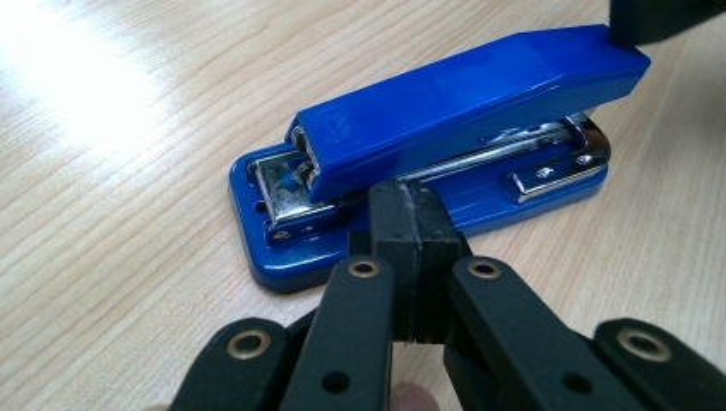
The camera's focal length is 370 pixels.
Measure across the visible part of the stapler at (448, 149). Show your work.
Actual span: about 12.9 cm
Opposite edges: (238, 220), (631, 89)
Span in the image = sqrt((631 - 238)^2 + (220 - 89)^2) = 414 px
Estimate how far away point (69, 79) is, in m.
0.155
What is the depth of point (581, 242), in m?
0.126
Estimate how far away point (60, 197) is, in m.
0.122
